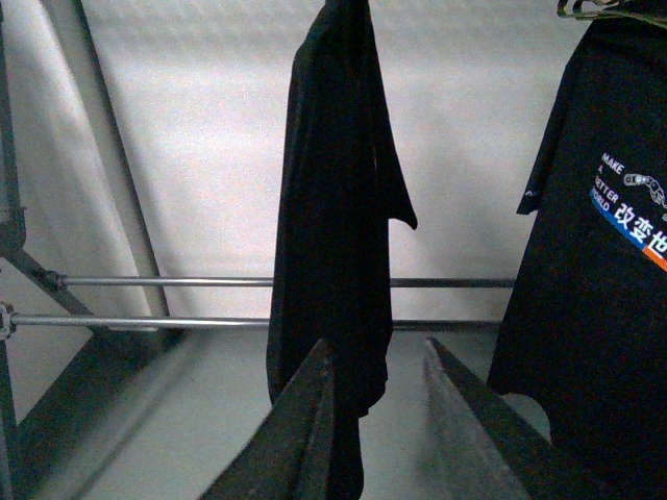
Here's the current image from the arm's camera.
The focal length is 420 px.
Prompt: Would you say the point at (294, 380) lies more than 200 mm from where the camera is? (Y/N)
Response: N

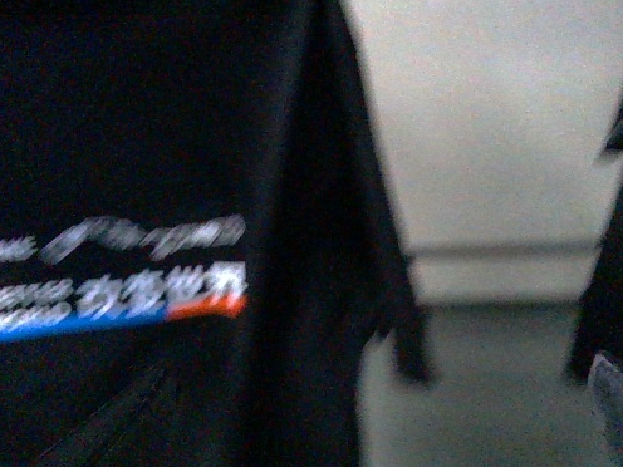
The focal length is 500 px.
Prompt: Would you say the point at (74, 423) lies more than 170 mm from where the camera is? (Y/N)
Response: N

